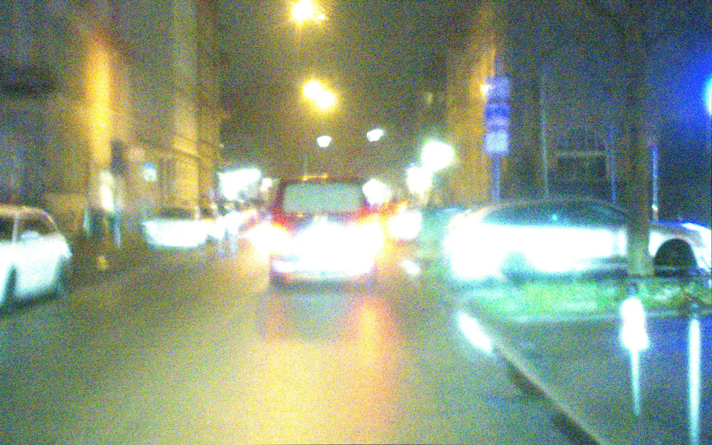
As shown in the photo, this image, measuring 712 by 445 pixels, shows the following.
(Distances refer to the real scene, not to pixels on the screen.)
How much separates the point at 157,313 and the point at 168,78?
48209mm

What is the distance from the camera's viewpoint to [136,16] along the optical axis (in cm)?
5542

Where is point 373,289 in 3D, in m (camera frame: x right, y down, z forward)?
(0.32, 1.17, 20.75)

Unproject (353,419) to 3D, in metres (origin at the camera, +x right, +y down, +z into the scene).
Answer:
(0.00, 1.46, 9.26)

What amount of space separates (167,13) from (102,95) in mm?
17772

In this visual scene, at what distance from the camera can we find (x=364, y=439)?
8296mm

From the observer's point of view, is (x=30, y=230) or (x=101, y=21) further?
(x=101, y=21)

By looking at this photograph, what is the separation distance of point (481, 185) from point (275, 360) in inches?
1694

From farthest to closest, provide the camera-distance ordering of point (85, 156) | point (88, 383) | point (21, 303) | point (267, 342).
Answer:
1. point (85, 156)
2. point (21, 303)
3. point (267, 342)
4. point (88, 383)

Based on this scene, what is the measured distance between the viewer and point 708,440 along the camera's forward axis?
27.3ft

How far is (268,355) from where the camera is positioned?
12.8m

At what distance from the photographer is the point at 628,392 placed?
29.6 ft

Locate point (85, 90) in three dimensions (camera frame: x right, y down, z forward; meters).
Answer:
(-9.52, -4.50, 45.07)

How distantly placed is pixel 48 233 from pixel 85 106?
87.0 feet

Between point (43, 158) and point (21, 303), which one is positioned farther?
point (43, 158)

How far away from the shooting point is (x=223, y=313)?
1725 centimetres

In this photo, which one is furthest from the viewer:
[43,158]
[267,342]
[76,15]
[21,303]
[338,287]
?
[76,15]

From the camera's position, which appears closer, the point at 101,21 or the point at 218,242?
the point at 218,242

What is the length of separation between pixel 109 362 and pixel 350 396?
3.23 meters

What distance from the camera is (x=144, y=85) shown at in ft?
186

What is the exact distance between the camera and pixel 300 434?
846cm

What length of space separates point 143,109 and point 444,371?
46.4 metres

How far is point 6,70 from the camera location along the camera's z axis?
34.8m
